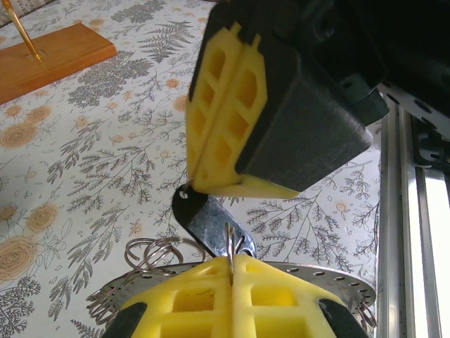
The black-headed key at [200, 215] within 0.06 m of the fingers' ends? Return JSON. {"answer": true}
